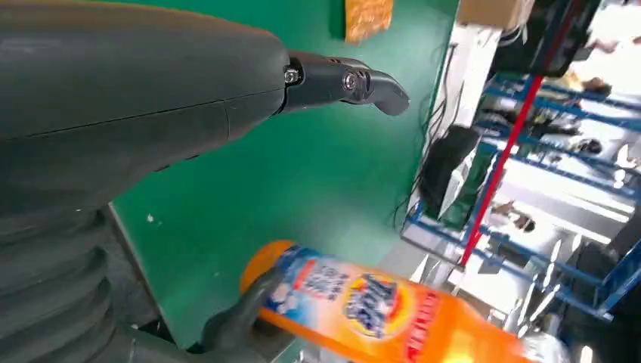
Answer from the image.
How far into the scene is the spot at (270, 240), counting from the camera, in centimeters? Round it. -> 54 centimeters
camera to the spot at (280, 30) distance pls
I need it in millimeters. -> 377 millimeters
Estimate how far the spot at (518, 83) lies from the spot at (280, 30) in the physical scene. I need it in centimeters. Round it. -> 241 centimeters
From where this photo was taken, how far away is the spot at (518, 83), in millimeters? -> 2263 millimeters
